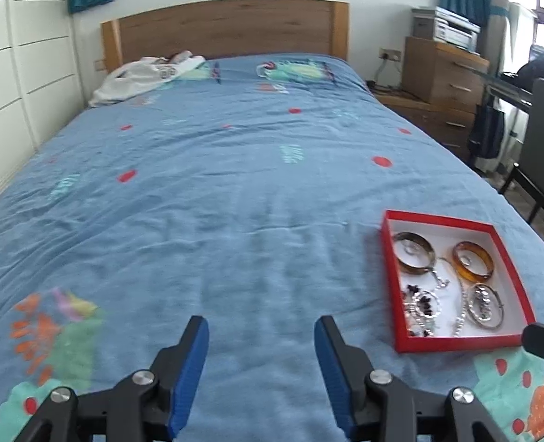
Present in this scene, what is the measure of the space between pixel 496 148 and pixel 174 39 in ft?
7.046

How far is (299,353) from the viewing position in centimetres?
26.8

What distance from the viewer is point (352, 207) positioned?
45.7 centimetres

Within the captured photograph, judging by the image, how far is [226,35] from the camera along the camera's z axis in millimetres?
1496

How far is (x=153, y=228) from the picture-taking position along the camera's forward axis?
1.362 feet

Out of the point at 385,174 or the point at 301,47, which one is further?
the point at 301,47

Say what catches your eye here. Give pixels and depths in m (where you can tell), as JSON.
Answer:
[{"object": "wooden headboard", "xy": [224, 30], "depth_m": 1.474}, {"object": "red box", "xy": [455, 345], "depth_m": 0.247}, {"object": "bed", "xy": [219, 194], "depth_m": 0.477}, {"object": "printer", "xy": [444, 29]}]

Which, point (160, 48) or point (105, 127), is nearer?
point (105, 127)

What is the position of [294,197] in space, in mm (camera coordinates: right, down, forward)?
(38, -40, 478)

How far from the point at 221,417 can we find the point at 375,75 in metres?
2.129

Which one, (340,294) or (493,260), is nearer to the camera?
(340,294)

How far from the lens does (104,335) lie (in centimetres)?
27.4

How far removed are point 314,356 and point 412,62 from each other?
2.056 metres

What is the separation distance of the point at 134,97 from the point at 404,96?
61.75 inches

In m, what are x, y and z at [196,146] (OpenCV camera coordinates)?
(-0.175, -0.177, 0.647)

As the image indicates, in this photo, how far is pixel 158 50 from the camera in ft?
4.886

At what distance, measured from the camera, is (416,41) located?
1.488 m

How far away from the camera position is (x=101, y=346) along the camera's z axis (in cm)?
26.3
